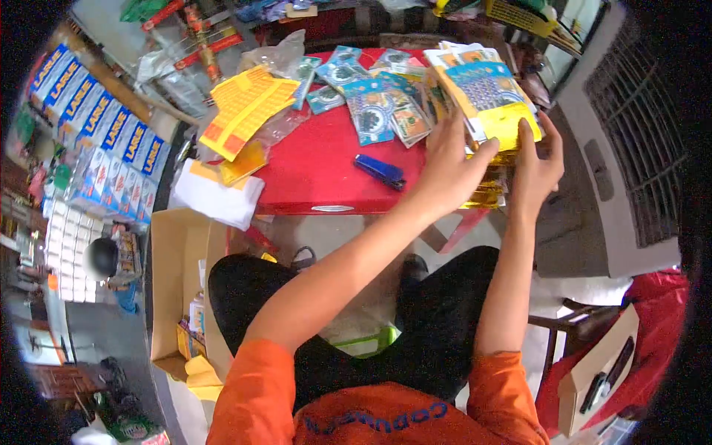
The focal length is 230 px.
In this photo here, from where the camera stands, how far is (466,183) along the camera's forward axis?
217mm

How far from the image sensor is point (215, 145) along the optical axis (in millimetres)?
364

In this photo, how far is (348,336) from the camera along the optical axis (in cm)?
73.9

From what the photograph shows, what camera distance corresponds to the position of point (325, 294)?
0.722 ft

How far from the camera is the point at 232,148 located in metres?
0.355

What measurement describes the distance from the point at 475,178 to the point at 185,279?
1147 mm

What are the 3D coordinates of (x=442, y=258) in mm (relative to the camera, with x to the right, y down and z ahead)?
(339, 123, 762)

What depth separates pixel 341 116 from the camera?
40.7 cm

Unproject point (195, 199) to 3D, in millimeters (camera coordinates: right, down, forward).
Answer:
(-322, -51, 402)

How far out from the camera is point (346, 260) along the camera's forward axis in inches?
8.81

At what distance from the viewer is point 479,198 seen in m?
0.335

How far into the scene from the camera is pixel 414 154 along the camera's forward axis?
373 millimetres

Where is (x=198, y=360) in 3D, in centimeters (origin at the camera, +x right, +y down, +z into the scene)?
(-45.9, 42.3, 49.5)

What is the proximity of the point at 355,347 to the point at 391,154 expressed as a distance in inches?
24.90
